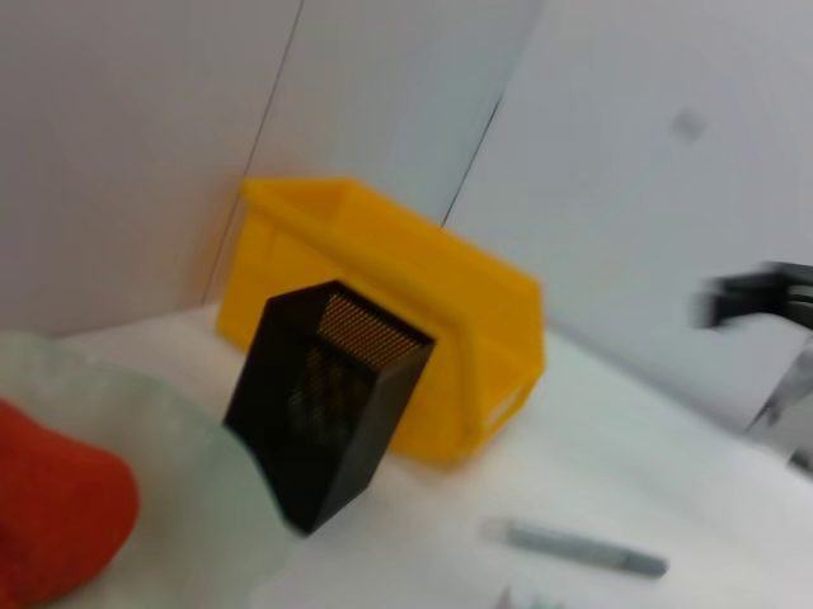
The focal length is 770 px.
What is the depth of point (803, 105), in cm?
73.1
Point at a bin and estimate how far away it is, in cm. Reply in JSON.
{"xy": [311, 231], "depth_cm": 48.9}
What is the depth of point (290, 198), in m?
0.55
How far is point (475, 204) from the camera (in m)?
0.89
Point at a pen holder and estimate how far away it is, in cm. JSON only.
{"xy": [334, 364], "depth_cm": 37.8}
